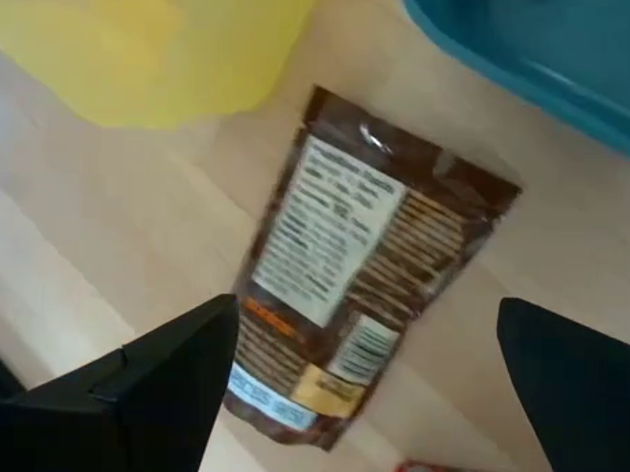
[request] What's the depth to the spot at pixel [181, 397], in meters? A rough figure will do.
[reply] The depth is 0.08 meters.
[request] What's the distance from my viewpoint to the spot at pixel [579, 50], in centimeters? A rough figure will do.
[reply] Around 13 centimeters.
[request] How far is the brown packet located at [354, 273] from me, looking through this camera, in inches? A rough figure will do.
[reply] Looks like 7 inches.
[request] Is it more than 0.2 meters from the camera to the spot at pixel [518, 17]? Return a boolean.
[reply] false
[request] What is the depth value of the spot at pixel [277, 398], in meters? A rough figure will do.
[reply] It's about 0.16 meters away.
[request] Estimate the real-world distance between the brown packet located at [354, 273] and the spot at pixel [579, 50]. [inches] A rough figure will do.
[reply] Roughly 4 inches in a straight line.
